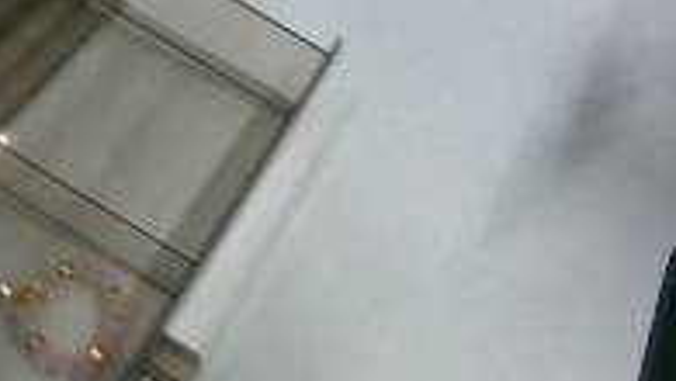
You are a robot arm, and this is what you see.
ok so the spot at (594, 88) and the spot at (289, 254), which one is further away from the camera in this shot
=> The spot at (594, 88).
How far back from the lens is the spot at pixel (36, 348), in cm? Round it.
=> 16 centimeters.
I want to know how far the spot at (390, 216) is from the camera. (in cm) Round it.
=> 22 centimeters.
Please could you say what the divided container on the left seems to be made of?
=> Clear plastic or acrylic
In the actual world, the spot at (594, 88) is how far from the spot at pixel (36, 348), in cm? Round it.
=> 21 centimeters.
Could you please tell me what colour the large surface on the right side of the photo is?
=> Pale greyish white
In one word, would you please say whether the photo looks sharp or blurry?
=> Blurry
